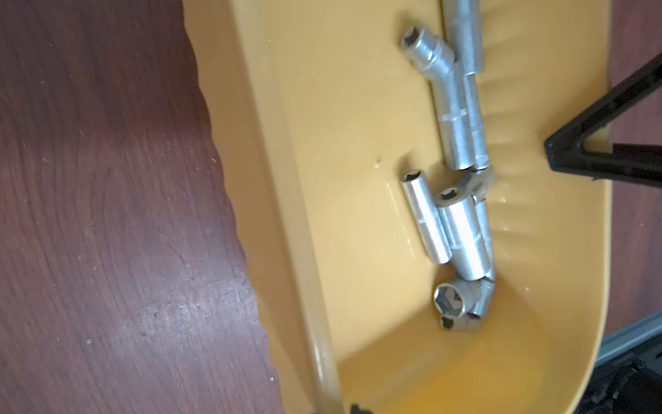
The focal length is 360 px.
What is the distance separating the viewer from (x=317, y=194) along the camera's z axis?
17.5 centimetres

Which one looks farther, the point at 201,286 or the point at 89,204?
the point at 201,286

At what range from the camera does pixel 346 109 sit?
17.5 centimetres

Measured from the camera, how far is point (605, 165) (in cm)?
15.0

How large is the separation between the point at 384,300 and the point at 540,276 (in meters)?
0.089

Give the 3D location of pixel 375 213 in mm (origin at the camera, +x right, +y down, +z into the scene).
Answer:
(24, 3, 191)

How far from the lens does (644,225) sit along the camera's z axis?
0.330 metres

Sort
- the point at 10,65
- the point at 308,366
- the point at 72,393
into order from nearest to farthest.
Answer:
the point at 308,366
the point at 10,65
the point at 72,393

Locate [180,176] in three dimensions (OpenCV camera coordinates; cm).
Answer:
(-7.5, -1.4, 18.4)

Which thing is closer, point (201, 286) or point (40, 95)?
point (40, 95)

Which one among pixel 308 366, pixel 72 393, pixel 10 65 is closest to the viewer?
pixel 308 366

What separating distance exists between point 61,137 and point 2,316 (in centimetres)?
8.5

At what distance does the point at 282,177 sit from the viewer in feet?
0.241

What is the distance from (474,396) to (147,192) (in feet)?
0.623

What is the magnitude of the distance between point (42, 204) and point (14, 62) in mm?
56

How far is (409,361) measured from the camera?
199 millimetres

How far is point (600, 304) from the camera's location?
17.6 centimetres

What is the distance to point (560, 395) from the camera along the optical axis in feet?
0.560

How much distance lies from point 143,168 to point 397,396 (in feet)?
0.547

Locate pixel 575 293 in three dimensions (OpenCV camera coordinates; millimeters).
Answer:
(130, 43, 185)

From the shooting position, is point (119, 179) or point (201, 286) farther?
point (201, 286)

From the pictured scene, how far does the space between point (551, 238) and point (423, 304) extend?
0.078 m

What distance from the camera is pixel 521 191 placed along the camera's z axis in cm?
19.8
